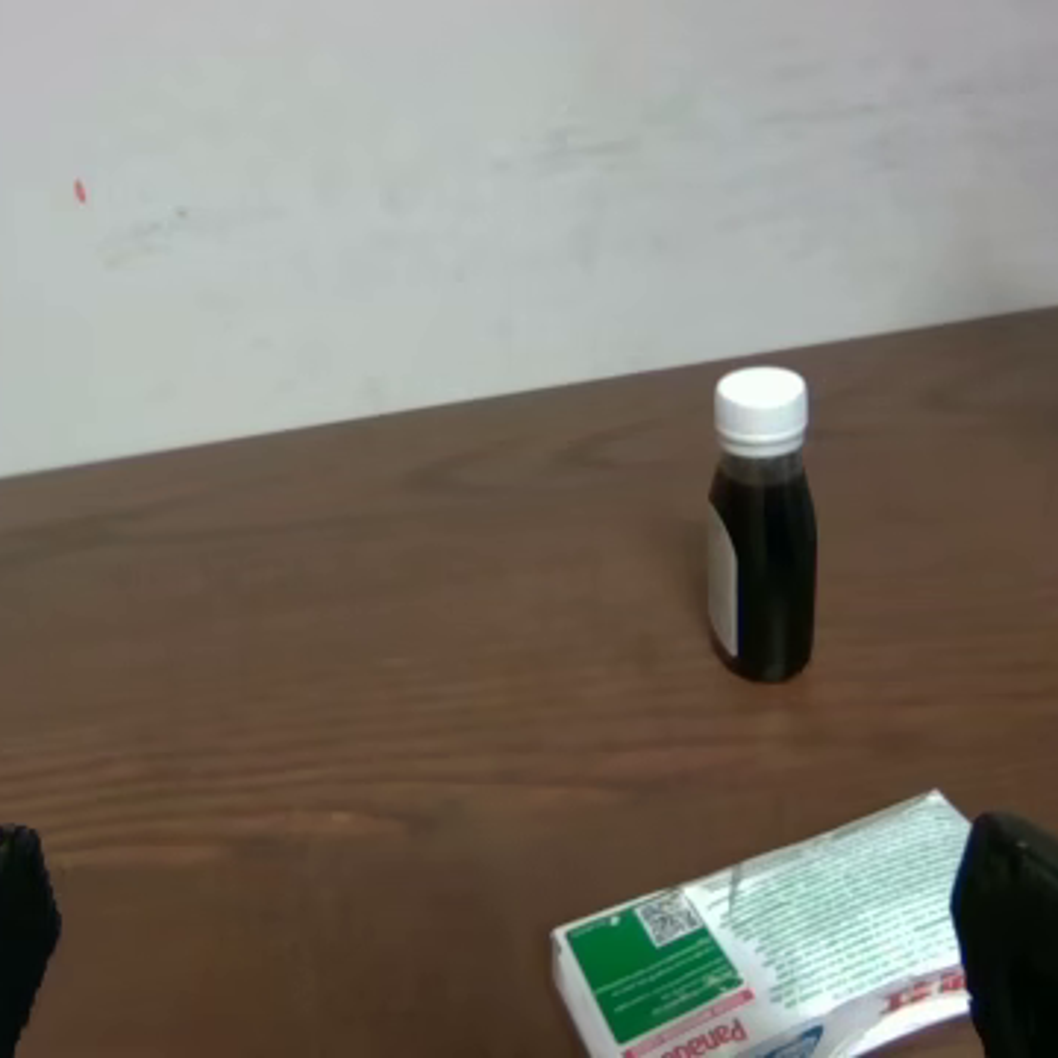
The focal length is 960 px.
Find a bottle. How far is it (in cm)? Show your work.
Position in the image: (762, 539)
Edge pixels: (709, 524), (812, 524)
Size in the image = 812 - 709 = 103 px
Physical size: about 3.5 cm
Distance from the camera = focal length * physical size / size in the image = 960 * 3.5 / 103 = 32.6 cm
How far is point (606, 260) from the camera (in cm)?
57.4
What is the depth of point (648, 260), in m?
0.575
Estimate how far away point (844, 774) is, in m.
0.316
